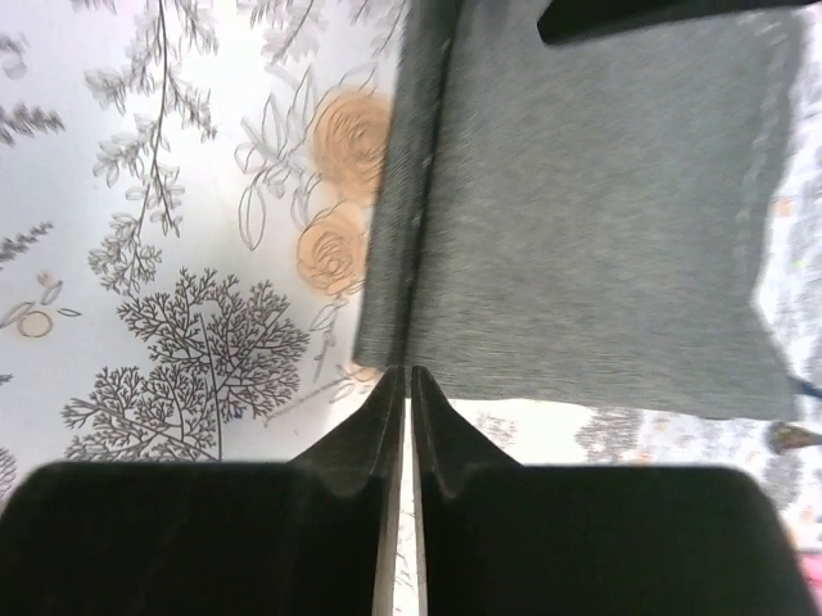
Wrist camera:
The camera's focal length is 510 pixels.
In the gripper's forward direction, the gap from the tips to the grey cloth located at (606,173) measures 122 mm.
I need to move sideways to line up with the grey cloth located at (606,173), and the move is 93 mm right.
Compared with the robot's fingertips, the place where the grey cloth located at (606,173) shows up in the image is higher.
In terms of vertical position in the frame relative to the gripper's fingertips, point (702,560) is further down.
